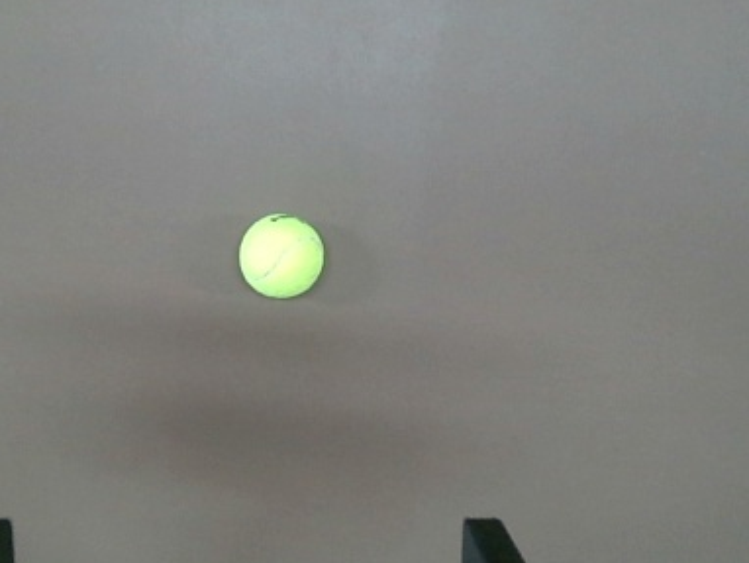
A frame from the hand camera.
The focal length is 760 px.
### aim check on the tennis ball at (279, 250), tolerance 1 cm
Nope

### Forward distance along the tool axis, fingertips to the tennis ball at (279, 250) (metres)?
The tennis ball at (279, 250) is 0.426 m ahead.

